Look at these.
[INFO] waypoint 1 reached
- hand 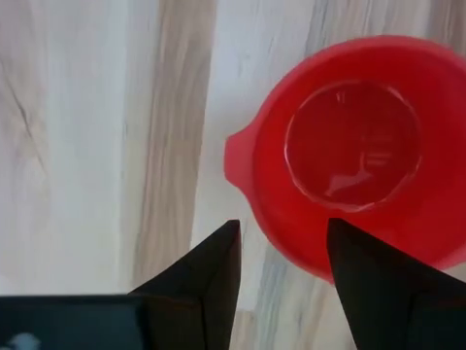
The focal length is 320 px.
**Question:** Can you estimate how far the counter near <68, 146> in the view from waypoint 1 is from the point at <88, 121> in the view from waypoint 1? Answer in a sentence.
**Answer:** From the point at <88, 121> in the view from waypoint 1 to the counter near <68, 146> in the view from waypoint 1 it is 2.0 centimeters.

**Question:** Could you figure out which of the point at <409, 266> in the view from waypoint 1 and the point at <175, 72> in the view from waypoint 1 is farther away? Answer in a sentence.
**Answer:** In terms of distance to the camera, between the point at <409, 266> in the view from waypoint 1 and the point at <175, 72> in the view from waypoint 1 the larger belongs to the point at <175, 72> in the view from waypoint 1.

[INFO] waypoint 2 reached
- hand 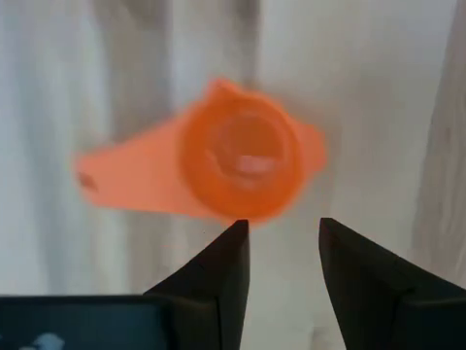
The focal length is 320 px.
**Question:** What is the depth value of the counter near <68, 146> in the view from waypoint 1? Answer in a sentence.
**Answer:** The counter near <68, 146> in the view from waypoint 1 sits 18.4 centimeters from the camera.

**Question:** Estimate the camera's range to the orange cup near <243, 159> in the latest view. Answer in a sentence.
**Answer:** Measured from the camera, the orange cup near <243, 159> in the latest view is 16.0 centimeters away.

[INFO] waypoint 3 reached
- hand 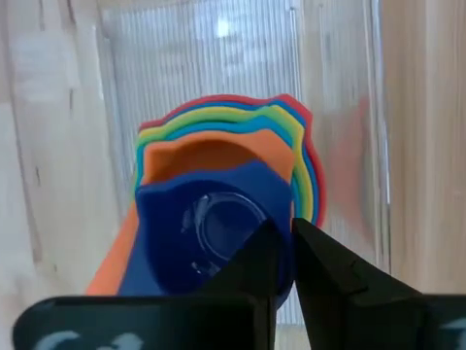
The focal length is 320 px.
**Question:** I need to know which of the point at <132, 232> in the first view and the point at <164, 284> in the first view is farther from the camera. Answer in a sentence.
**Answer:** Of the point at <132, 232> in the first view and the point at <164, 284> in the first view, the one with the larger depth is the point at <132, 232> in the first view.

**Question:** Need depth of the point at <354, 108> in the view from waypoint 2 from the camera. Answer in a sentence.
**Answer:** The camera sees the point at <354, 108> in the view from waypoint 2 at a depth of 15.5 centimeters.

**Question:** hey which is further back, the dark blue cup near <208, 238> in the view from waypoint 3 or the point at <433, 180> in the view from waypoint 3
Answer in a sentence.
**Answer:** For the dark blue cup near <208, 238> in the view from waypoint 3 versus the point at <433, 180> in the view from waypoint 3, the deeper object is the point at <433, 180> in the view from waypoint 3.

